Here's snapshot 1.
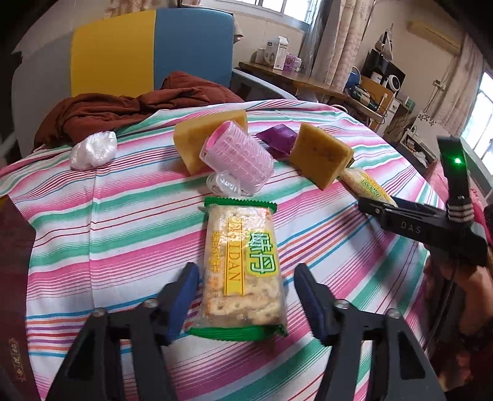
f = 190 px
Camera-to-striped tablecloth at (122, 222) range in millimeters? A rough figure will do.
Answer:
about 137 mm
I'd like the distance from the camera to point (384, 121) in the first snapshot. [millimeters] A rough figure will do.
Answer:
about 1177 mm
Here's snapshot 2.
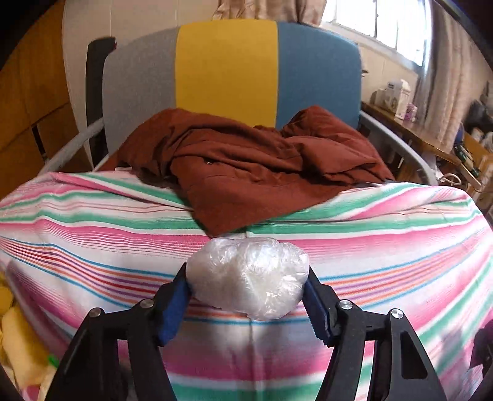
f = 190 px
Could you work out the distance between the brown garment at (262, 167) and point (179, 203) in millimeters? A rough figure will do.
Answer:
about 86 mm
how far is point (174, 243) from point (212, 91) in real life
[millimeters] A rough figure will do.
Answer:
about 625 mm
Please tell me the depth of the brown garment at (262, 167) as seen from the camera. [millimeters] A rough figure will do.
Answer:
about 175 mm
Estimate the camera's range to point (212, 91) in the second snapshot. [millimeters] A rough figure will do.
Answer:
about 561 mm
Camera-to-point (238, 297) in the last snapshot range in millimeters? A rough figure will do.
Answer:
about 89 mm
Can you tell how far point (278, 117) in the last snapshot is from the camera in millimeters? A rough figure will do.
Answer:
about 622 mm
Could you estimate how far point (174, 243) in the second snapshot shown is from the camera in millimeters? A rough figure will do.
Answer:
about 146 mm
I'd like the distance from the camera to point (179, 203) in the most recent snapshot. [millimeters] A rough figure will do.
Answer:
about 173 mm
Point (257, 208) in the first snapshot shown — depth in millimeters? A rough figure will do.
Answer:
about 151 mm
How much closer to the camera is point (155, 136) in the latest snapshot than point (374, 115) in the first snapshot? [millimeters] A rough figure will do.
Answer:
941 mm
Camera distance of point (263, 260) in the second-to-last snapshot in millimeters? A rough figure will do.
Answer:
about 117 mm
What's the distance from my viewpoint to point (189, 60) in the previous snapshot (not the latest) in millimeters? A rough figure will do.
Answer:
about 581 mm
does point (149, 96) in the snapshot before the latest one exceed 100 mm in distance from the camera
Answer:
yes
